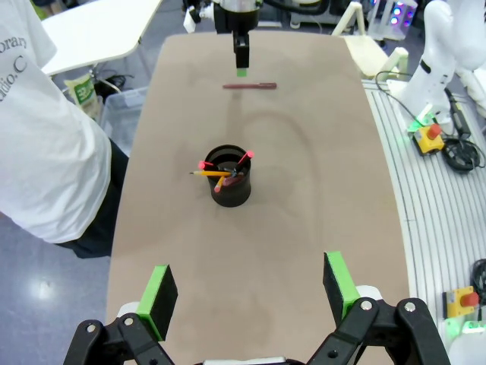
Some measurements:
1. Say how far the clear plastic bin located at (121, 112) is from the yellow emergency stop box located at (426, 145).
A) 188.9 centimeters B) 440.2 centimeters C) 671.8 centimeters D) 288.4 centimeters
A) 188.9 centimeters
